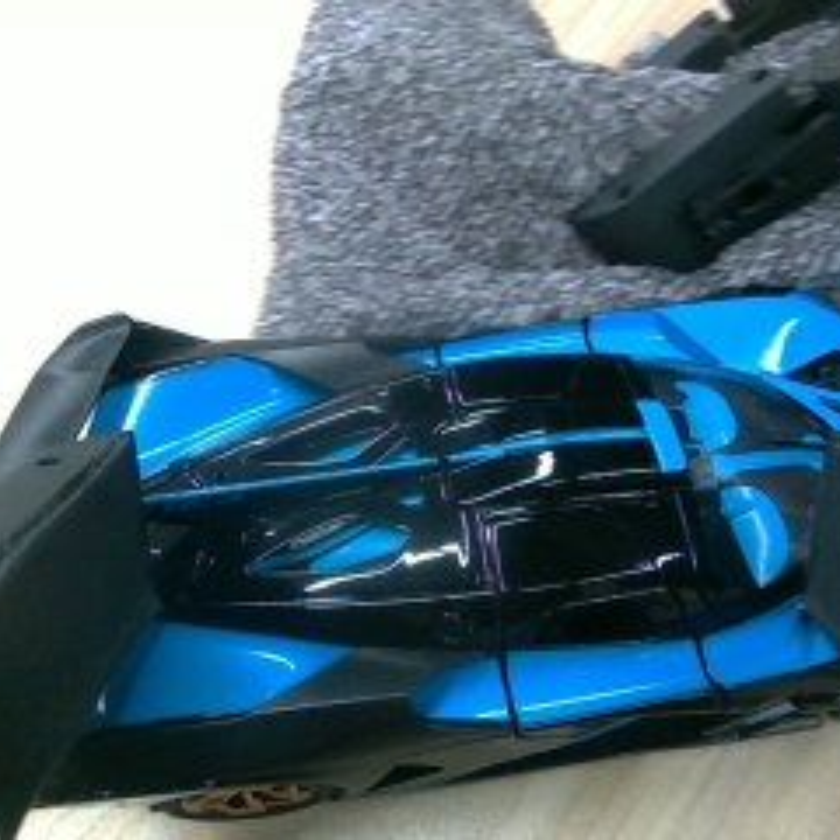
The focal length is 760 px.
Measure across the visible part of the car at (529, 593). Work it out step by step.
True span: about 6.3 cm
Endpoints: (517, 332), (538, 765)
Apparent span = sqrt((538 - 517)^2 + (765 - 332)^2) = 434 px
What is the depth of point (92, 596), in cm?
7.3
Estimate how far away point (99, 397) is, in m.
0.11
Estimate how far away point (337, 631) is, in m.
0.10
